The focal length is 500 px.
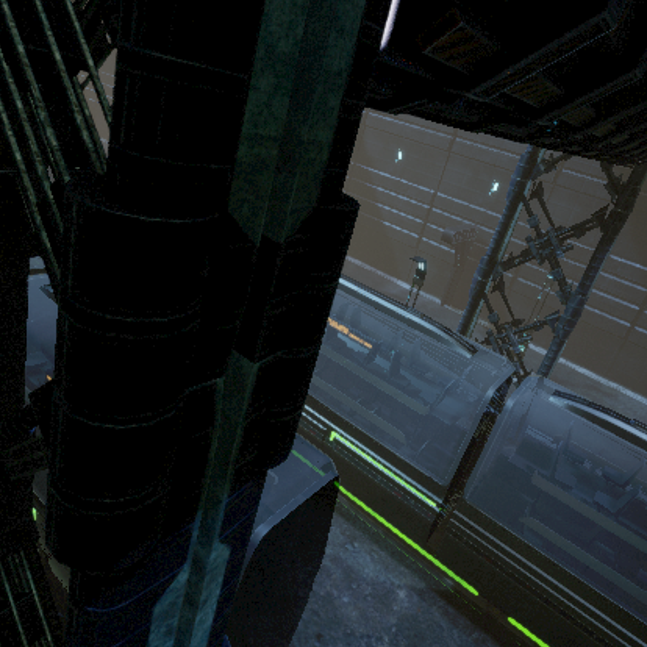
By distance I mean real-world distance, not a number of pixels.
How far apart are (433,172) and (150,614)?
29163 millimetres

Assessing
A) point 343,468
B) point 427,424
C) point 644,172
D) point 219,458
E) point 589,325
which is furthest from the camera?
point 589,325

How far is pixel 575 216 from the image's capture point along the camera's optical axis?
977 inches

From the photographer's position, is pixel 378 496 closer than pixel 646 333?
Yes

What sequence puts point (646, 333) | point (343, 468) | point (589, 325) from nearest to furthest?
point (343, 468) → point (646, 333) → point (589, 325)

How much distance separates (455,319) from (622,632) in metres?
18.6

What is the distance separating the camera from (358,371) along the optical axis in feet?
43.5

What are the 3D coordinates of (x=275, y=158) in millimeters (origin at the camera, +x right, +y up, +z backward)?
(-147, 516, -1520)

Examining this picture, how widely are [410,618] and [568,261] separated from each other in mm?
19310

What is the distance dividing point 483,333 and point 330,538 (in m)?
16.3

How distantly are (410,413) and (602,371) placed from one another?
15.7 metres

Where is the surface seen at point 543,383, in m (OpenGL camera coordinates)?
(6.25, -1.67, -14.36)

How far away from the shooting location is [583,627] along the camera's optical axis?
11.0m

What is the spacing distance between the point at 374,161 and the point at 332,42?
30894 mm

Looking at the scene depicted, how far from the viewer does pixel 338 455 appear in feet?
46.2

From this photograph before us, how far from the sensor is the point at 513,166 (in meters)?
25.8

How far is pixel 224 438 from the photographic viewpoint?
7.12ft

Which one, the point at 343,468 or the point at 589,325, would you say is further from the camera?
the point at 589,325

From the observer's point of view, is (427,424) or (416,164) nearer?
(427,424)

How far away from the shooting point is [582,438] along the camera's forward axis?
65.7 feet

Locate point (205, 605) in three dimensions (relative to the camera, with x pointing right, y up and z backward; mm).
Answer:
(-589, -1403, -2646)

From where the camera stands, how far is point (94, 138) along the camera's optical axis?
1.69m

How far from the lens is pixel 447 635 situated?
41.5ft
